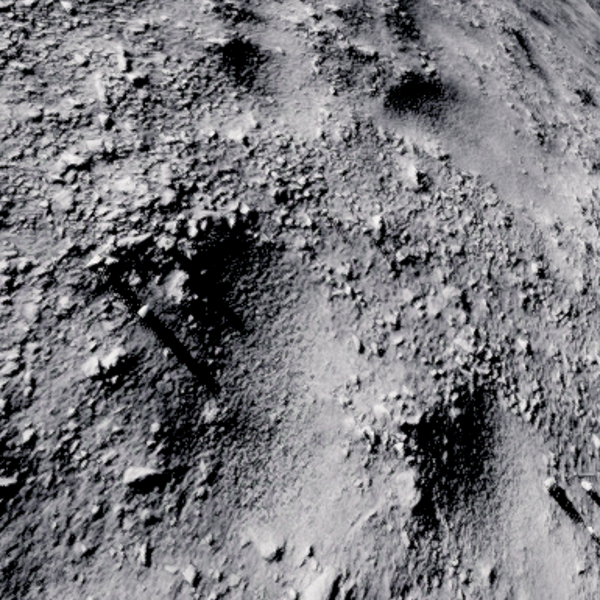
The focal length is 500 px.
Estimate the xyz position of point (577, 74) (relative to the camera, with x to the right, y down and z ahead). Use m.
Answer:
(3.54, -2.90, 6.67)

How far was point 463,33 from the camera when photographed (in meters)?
4.70

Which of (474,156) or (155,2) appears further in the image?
(474,156)

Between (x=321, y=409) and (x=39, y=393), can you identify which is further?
(x=321, y=409)

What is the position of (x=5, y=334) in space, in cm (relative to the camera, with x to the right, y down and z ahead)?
(-75, 9, 122)

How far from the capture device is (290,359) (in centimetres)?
166

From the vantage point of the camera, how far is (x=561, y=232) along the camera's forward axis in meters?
3.28

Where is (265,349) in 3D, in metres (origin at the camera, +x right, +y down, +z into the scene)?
(-0.12, 0.16, 1.62)

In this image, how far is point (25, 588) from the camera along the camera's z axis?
1.00 m

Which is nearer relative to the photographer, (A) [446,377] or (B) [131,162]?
(B) [131,162]

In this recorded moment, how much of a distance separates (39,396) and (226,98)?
154cm

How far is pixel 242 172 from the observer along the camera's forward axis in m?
1.99

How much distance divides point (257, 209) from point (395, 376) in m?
0.82

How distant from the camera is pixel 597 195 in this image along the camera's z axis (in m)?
4.10

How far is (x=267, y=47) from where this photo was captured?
263 cm

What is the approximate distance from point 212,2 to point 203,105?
90cm

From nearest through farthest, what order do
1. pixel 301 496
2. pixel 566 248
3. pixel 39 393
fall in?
pixel 39 393 → pixel 301 496 → pixel 566 248

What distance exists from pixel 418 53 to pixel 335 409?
3.08 metres

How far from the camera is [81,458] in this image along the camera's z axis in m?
1.18

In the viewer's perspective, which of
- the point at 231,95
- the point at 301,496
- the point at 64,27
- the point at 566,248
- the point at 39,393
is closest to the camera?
the point at 39,393

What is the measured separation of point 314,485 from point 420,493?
406 millimetres

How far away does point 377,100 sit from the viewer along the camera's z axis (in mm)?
2959

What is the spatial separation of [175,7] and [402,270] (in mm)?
1674
